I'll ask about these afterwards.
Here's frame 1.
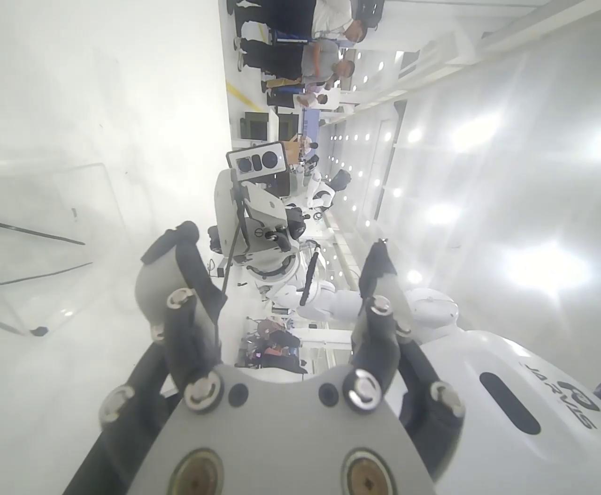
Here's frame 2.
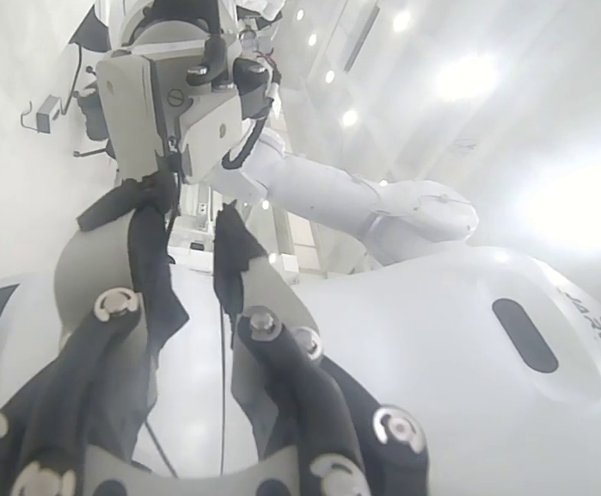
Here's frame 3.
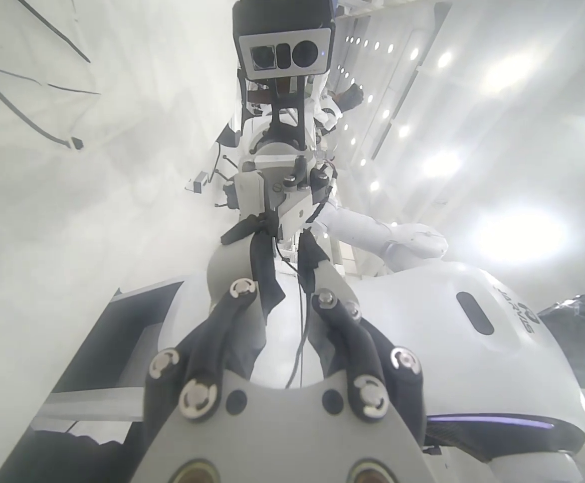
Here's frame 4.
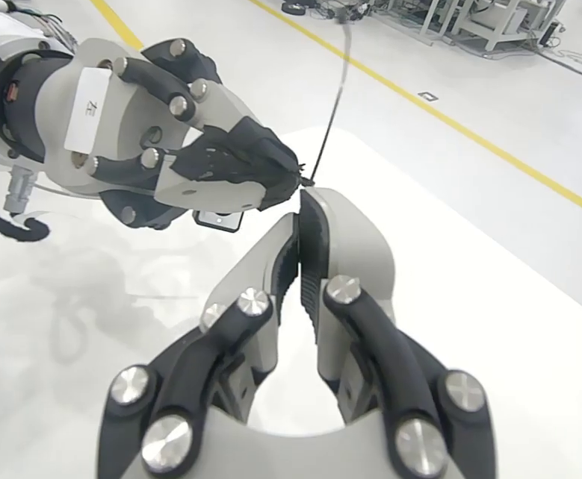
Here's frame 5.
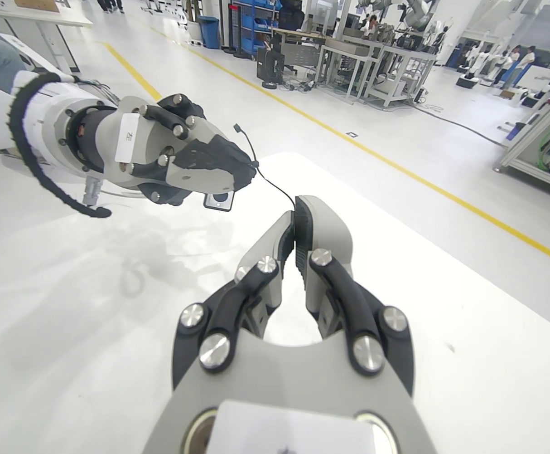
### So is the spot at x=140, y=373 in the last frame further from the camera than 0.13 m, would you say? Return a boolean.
true

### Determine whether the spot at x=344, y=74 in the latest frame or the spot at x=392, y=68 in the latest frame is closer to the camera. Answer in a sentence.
Between the spot at x=344, y=74 in the latest frame and the spot at x=392, y=68 in the latest frame, the one closer to the camera is the spot at x=392, y=68 in the latest frame.

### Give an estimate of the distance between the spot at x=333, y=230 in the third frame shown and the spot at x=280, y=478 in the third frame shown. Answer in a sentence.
A string stretched from the spot at x=333, y=230 in the third frame shown to the spot at x=280, y=478 in the third frame shown would measure 0.52 m.

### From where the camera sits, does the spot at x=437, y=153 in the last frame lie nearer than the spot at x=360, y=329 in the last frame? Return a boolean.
false

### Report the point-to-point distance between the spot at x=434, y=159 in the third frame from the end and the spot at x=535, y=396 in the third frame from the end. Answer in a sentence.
The 3D distance between the spot at x=434, y=159 in the third frame from the end and the spot at x=535, y=396 in the third frame from the end comes to 5.33 m.

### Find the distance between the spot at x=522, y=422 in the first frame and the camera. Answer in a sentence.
The range from the camera to the spot at x=522, y=422 in the first frame is 0.25 m.

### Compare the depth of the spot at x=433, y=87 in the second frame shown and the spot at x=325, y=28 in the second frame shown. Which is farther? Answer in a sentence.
Comparing the spot at x=325, y=28 in the second frame shown and the spot at x=433, y=87 in the second frame shown, the more distant object is the spot at x=325, y=28 in the second frame shown.

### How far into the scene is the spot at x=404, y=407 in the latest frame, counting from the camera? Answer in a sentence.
Measured from the camera, the spot at x=404, y=407 in the latest frame is 0.05 m away.

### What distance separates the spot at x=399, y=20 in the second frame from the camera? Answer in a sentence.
In camera coordinates, the spot at x=399, y=20 in the second frame has a depth of 5.42 m.

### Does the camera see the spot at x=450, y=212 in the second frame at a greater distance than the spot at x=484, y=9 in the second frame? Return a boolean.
false

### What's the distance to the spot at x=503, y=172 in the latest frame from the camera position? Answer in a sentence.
Relative to the camera, the spot at x=503, y=172 in the latest frame sits at a depth of 2.09 m.

